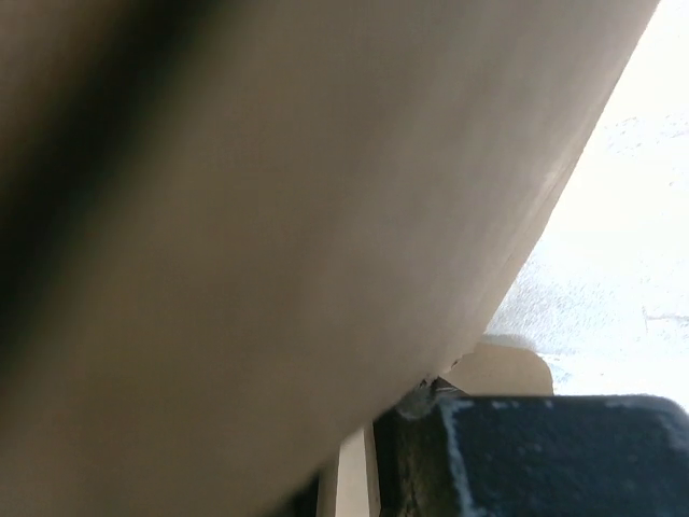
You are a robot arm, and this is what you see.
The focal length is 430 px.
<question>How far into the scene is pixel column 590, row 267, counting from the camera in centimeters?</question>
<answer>~16.8 centimetres</answer>
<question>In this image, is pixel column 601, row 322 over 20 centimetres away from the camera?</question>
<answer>no</answer>
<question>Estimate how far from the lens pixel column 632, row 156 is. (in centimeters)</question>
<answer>~16.5 centimetres</answer>
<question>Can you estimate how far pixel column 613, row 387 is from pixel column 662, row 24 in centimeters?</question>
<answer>~14.3 centimetres</answer>
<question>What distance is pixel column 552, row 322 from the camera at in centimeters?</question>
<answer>~17.1 centimetres</answer>
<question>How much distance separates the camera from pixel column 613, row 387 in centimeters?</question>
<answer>~16.4 centimetres</answer>
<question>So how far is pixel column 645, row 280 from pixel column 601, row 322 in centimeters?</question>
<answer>~2.3 centimetres</answer>
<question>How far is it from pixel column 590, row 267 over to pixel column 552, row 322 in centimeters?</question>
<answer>~2.6 centimetres</answer>
